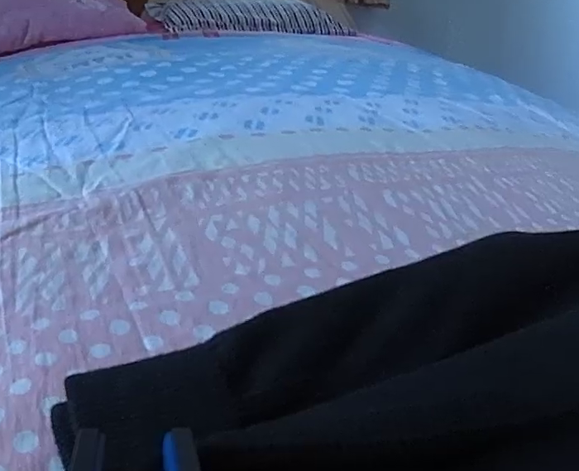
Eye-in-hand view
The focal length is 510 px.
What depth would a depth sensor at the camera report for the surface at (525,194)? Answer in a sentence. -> The distance from the camera to the surface at (525,194) is 458 mm.
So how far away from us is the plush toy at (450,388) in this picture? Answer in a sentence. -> I can't tell, because I don't see any plush toy.
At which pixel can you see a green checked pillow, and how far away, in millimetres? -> There isn't a green checked pillow in this view.
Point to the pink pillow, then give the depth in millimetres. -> (21,18), 1162 mm
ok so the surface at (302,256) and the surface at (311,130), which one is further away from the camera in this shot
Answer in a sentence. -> Between the surface at (302,256) and the surface at (311,130), the more distant from the lens is the surface at (311,130).
